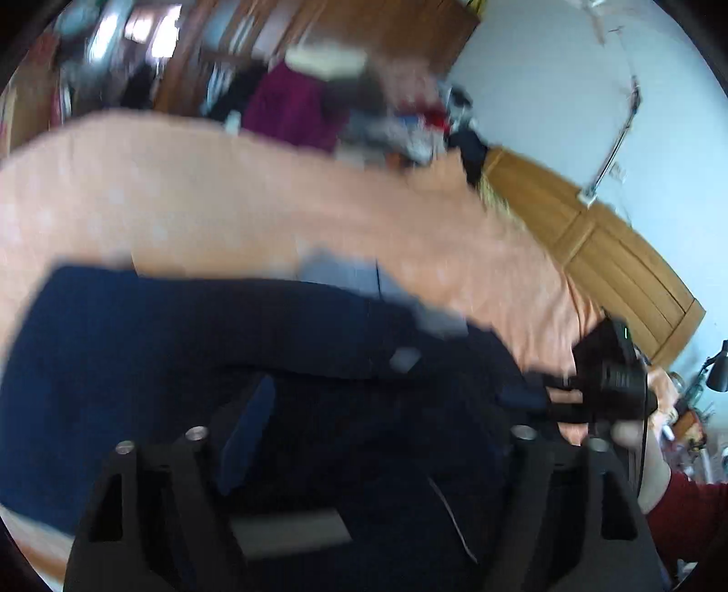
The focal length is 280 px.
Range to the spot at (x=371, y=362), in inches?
The camera is 11 in from the spot at (x=371, y=362).
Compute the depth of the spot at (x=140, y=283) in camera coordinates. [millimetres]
The camera is 201 mm from the spot at (x=140, y=283).
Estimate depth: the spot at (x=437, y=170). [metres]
About 1.26 m.
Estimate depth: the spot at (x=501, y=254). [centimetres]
Looks like 81 cm.
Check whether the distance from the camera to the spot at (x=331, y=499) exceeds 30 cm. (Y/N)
N.
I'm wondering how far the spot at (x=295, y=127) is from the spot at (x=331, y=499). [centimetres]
Roughly 143 cm in a straight line.
